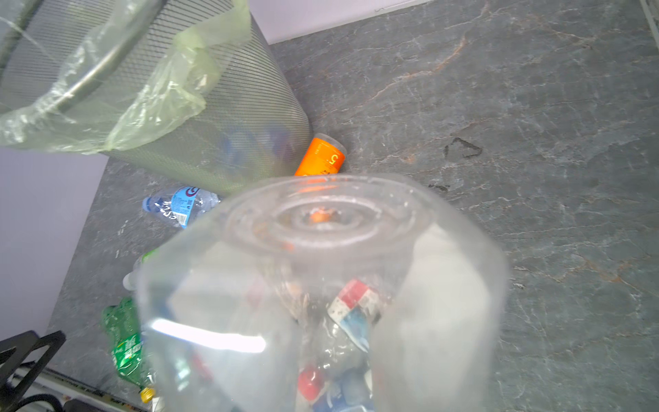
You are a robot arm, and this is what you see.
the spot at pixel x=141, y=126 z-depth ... 19.1 cm
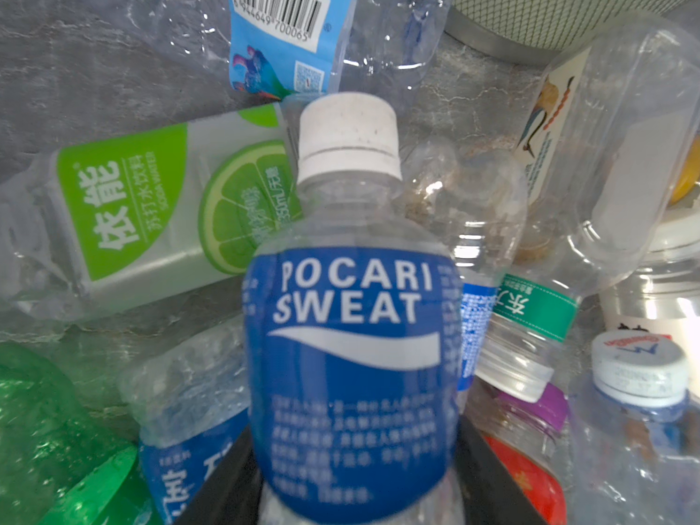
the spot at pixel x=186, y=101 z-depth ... 15.6 cm
